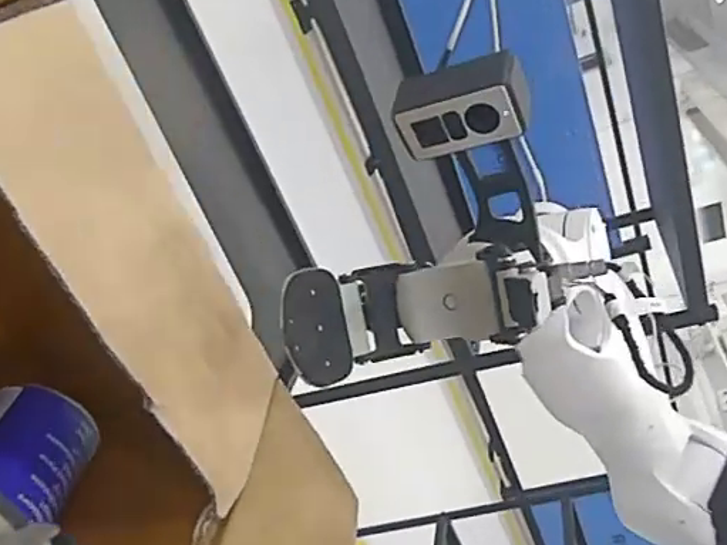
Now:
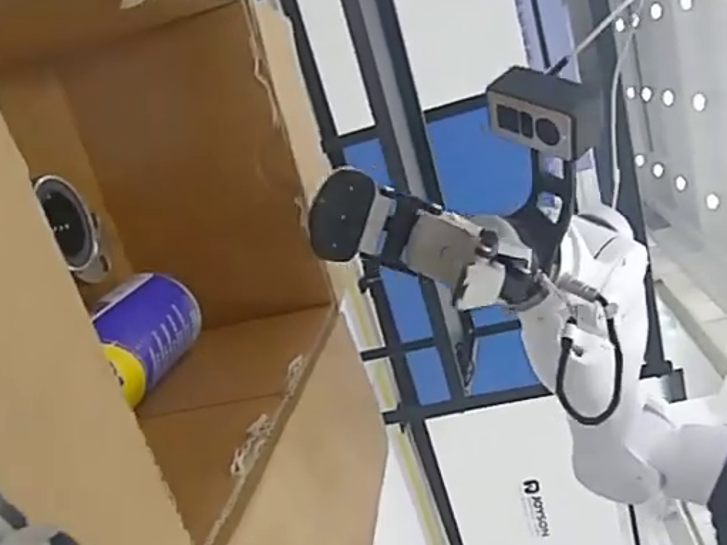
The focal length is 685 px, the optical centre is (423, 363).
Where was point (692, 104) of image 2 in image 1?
out of view
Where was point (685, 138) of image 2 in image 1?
out of view
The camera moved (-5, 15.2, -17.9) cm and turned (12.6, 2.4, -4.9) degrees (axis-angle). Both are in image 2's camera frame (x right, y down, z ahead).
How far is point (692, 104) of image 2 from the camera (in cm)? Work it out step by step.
Match in image 1: out of view, so can't triangulate
Depth ~ 610.9 cm
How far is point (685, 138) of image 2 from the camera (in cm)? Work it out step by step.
Match in image 1: out of view, so can't triangulate
Depth ~ 619.5 cm
